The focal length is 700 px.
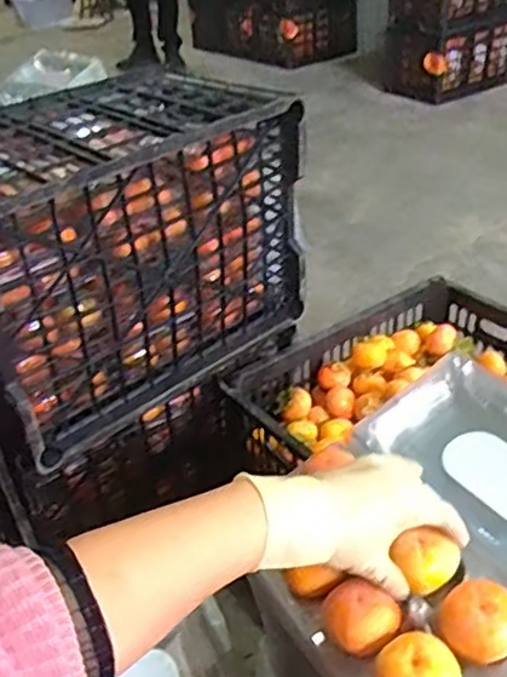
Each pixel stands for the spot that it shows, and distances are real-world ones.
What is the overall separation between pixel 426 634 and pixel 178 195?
0.597 m

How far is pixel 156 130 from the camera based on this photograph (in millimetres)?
857

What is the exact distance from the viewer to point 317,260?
206.2 centimetres

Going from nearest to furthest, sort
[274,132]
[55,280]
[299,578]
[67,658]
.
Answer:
[67,658] → [299,578] → [55,280] → [274,132]

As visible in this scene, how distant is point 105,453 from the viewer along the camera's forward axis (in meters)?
1.060

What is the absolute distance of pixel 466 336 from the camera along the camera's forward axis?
1.309m

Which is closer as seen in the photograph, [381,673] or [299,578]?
[381,673]

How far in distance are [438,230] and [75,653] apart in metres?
2.097

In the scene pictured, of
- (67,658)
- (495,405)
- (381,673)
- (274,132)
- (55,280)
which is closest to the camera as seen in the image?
(67,658)

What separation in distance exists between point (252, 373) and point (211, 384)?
0.069m

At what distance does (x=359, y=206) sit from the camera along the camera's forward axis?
2.413m

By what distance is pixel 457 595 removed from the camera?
0.510 metres

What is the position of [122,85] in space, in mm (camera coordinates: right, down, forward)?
(-195, -375, 1050)

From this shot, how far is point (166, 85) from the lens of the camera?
3.563 feet

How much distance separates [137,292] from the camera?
896 mm

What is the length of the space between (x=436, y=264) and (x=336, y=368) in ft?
3.205

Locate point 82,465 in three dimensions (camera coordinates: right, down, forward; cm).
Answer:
(-25.7, 19.1, 104.0)

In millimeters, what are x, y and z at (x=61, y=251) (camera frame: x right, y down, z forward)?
(-219, -98, 792)

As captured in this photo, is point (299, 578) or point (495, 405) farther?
point (495, 405)

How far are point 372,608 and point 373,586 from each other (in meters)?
0.016

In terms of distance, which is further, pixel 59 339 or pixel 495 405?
pixel 59 339

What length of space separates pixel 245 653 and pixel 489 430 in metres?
0.568

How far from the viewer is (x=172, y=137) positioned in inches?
32.59
